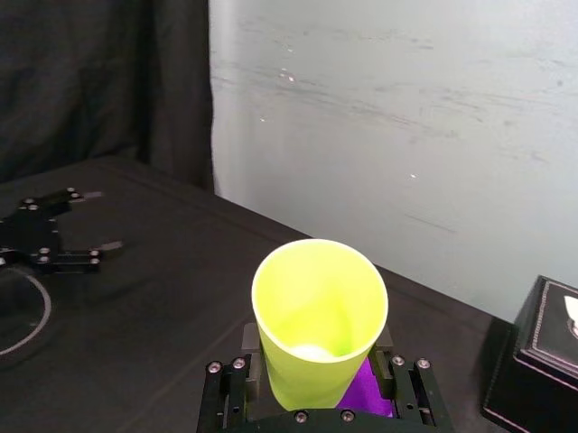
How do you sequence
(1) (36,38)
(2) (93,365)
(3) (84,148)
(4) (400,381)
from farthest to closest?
(3) (84,148) → (1) (36,38) → (2) (93,365) → (4) (400,381)

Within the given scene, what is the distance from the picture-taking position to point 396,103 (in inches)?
26.68

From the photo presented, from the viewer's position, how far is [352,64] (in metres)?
0.700

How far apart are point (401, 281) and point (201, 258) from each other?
0.288 m

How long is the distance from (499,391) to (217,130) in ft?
2.973

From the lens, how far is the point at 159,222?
59.8 centimetres

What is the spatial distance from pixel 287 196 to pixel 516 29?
0.590 meters

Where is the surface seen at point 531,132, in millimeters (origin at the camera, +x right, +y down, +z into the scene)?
(381, -144, 562)

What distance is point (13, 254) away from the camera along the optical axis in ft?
1.086

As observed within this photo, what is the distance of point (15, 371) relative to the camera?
0.353 metres

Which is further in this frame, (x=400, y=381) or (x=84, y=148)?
(x=84, y=148)

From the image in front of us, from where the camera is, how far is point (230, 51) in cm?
87.4

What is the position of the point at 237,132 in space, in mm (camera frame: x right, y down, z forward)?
(-151, -246, 969)

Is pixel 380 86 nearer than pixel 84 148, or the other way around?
pixel 380 86

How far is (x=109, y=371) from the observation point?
0.358 m

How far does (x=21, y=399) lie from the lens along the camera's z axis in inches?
12.99

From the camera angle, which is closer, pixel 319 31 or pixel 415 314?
pixel 415 314

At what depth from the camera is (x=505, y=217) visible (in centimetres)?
63.7

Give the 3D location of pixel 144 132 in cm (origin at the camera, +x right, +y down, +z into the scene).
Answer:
(-35.9, -21.8, 85.5)

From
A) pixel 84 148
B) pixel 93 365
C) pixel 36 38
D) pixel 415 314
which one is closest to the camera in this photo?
pixel 93 365

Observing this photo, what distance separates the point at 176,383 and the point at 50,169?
0.623m

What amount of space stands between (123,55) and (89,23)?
7.6cm

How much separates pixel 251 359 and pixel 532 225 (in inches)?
25.00
